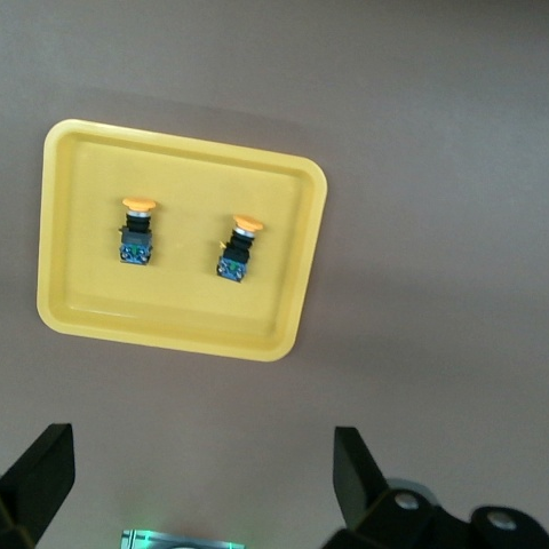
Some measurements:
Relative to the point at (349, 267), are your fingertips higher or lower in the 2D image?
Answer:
lower
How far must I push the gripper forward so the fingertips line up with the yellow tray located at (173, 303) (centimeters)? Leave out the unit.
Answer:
42.8
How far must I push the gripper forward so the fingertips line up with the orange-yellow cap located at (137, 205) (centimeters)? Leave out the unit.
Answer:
38.5
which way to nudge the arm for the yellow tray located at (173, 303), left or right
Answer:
left
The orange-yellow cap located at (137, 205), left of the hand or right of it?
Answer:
left
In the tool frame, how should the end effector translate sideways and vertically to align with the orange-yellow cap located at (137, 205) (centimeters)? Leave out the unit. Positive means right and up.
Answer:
[-10.7, 10.2]
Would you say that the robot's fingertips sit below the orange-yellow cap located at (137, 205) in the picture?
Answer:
yes
